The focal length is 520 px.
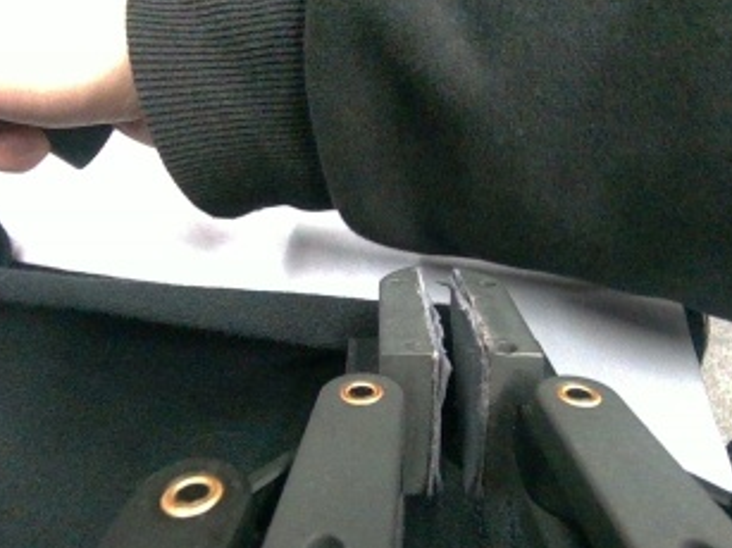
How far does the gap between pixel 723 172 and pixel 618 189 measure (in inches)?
0.90

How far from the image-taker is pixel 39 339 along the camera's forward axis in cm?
18.7

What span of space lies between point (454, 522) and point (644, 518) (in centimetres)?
10.8

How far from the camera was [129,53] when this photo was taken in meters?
0.140

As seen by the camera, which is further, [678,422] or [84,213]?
[84,213]

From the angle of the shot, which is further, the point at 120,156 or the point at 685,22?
the point at 120,156

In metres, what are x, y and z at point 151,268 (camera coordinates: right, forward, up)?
(-0.087, 0.214, 0.002)

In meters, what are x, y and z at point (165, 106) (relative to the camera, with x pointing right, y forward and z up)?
(-0.054, 0.142, 0.045)

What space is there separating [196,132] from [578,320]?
0.511 ft

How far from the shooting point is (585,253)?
0.144 metres

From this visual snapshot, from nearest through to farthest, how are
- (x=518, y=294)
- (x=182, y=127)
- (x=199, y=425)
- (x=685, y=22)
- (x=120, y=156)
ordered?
(x=685, y=22), (x=182, y=127), (x=199, y=425), (x=518, y=294), (x=120, y=156)

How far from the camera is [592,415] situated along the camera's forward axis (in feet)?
0.216

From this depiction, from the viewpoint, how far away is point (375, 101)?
13.1cm

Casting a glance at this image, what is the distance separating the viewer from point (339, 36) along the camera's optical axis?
124 mm

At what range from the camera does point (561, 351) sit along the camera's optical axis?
19.4 centimetres

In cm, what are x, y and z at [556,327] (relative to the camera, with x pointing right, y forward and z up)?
(7.6, 20.1, -2.1)

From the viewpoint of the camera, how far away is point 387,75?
126mm

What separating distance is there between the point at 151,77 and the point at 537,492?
135 mm

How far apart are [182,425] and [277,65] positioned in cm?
11.5

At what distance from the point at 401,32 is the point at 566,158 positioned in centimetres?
5.0

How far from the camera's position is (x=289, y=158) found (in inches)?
5.92

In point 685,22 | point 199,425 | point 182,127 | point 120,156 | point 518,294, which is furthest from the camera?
point 120,156

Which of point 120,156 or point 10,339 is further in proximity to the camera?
point 120,156
